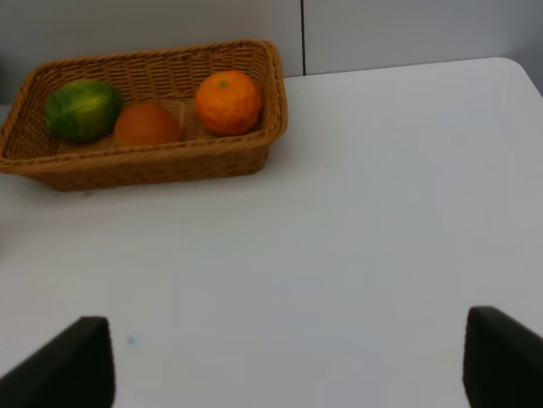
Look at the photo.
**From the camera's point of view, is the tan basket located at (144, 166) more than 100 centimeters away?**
No.

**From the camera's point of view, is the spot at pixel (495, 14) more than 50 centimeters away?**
Yes.

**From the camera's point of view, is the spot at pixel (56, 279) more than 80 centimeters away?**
No.

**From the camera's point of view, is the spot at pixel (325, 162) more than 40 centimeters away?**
Yes.

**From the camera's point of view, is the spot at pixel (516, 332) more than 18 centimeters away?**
No.

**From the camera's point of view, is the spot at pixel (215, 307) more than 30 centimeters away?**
Yes.

